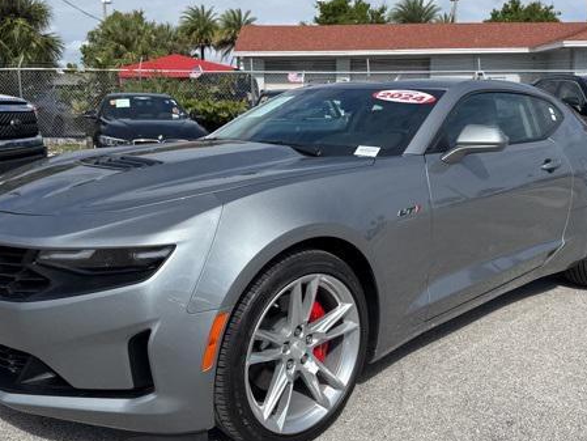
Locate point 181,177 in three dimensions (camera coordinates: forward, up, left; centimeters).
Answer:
(261, 18, 47)

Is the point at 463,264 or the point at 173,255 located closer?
the point at 173,255

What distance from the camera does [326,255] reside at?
8.10 feet

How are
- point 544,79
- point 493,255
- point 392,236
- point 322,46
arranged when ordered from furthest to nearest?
point 322,46 > point 544,79 > point 493,255 > point 392,236

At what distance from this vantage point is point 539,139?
3.90m

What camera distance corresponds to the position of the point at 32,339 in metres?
2.11

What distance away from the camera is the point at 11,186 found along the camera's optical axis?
275 cm

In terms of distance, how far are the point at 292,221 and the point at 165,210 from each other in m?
0.46

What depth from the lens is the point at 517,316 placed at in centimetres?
397

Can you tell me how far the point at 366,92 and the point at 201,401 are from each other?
214 centimetres

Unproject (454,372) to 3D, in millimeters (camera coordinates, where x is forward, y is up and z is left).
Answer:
(3171, -751, -798)

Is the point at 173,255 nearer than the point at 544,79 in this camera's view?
Yes

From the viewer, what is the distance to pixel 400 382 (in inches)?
120

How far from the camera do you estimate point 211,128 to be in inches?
578

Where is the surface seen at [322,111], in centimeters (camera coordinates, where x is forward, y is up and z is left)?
(362, 63, -17)

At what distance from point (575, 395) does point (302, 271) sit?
60.3 inches

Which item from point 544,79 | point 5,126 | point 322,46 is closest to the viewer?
point 5,126

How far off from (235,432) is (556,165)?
2630mm

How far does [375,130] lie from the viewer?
3.27m

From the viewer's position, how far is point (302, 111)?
12.2ft

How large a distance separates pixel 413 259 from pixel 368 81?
1.55 metres

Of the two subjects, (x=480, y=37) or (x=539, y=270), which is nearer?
(x=539, y=270)

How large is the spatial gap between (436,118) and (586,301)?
1.93m
